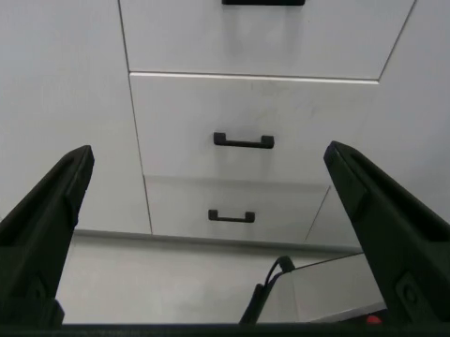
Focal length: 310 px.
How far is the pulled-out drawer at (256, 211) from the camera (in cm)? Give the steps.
True span ≈ 35.9 cm
Edge pixels: (149, 206), (315, 215)
Span in the image = √((315 − 149)² + (215 − 206)²) = 166 px
Distance = focal length × true span ÷ span in the image = 310 × 35.9 ÷ 166 = 67.0 cm
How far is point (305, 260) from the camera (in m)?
0.768
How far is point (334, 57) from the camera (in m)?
0.424
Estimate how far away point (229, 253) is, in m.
0.797
